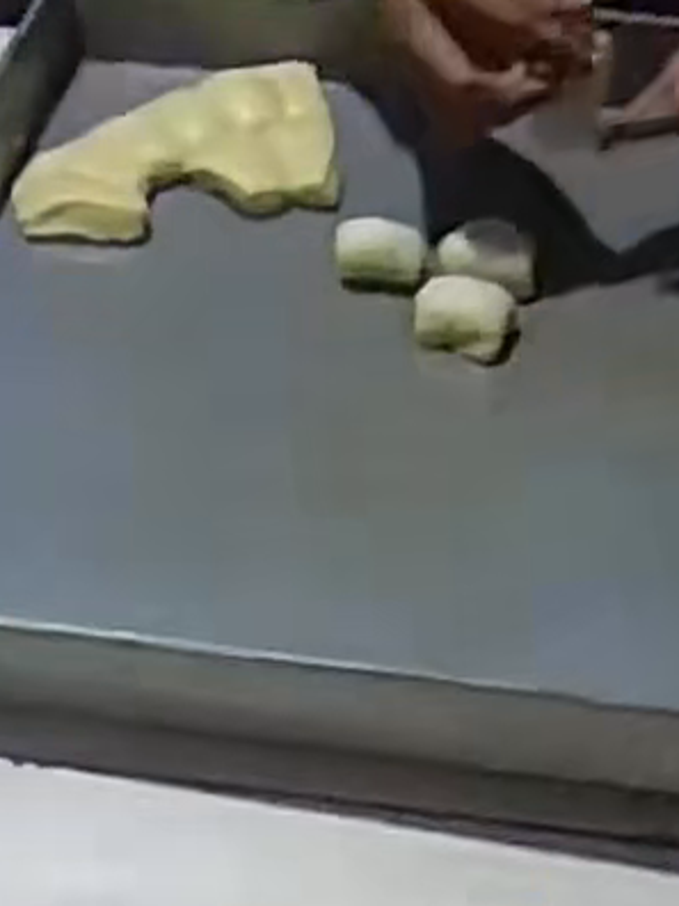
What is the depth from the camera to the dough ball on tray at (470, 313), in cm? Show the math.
Edge pixels: (412, 319), (516, 319)
Actual size across the line of sight ≈ 4.7 cm
Size in pixels = 516 − 412 = 104 px
Focal length ≈ 1600 px
Distance = focal length × actual size ÷ size in pixels = 1600 × 4.7 ÷ 104 = 72.3 cm
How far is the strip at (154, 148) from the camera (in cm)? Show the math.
Edge pixels: (11, 192), (336, 132)
Actual size across the line of sight ≈ 16.4 cm
Size in pixels = √((336 − 11)² + (192 − 132)²) = 330 px
Distance = focal length × actual size ÷ size in pixels = 1600 × 16.4 ÷ 330 = 79.5 cm
